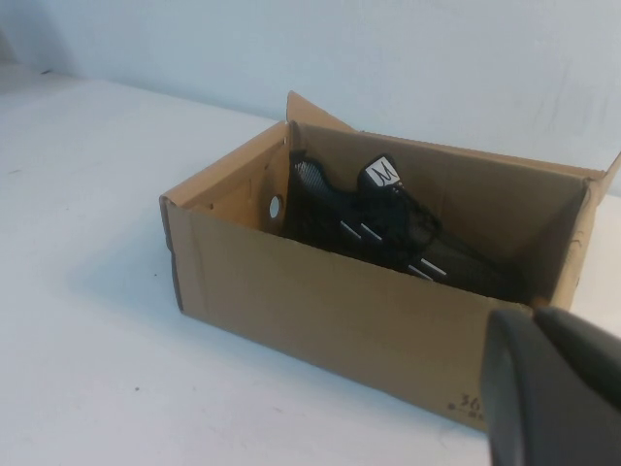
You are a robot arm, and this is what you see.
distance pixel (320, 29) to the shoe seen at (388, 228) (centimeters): 44
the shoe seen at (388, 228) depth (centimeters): 56
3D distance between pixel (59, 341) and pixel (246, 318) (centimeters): 18
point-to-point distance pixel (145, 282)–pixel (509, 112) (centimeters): 51
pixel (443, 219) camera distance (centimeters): 61
